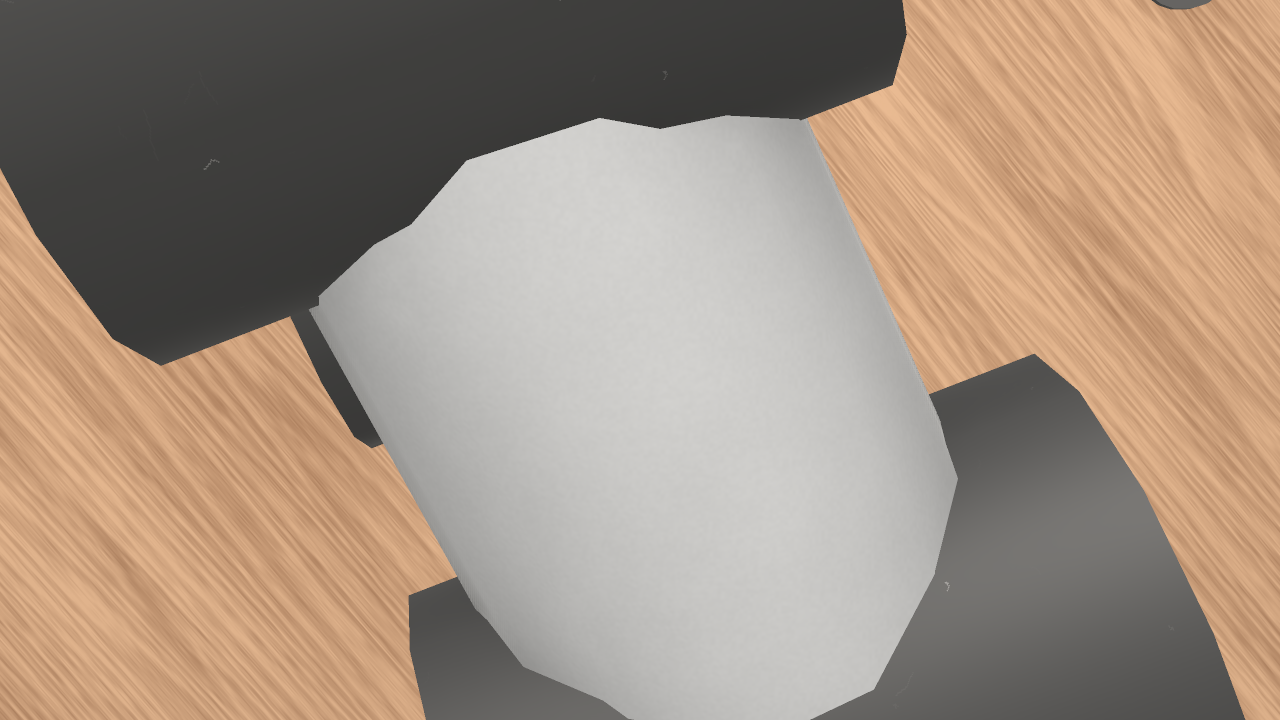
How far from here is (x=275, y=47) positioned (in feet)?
0.707

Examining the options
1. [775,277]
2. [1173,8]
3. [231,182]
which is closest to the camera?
[231,182]

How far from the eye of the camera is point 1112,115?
1.933ft

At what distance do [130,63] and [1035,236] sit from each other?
41.3 centimetres

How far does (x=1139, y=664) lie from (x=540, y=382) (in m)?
0.085

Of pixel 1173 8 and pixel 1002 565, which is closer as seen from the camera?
pixel 1002 565

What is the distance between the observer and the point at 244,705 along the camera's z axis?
0.589 meters

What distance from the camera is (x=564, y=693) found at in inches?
10.55

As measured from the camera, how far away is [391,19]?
21.6 centimetres

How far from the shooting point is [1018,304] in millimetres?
592

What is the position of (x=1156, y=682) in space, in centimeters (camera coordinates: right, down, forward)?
(6.6, 4.1, 25.9)

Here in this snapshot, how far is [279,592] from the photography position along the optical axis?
0.588 metres

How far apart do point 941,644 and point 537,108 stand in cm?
8.9

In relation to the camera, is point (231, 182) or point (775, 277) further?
point (775, 277)

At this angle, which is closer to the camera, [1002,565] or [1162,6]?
[1002,565]

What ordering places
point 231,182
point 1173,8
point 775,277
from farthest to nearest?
point 1173,8 → point 775,277 → point 231,182

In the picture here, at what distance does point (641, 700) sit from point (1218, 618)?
380 mm

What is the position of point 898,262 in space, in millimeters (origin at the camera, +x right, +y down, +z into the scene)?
(75, -28, 589)

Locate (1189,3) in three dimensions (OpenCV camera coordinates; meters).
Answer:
(0.158, -0.103, 0.585)

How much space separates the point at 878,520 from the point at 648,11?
76 mm

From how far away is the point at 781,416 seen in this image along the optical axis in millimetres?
250

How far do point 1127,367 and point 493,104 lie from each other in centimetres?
40.2

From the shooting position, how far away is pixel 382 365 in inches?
9.95
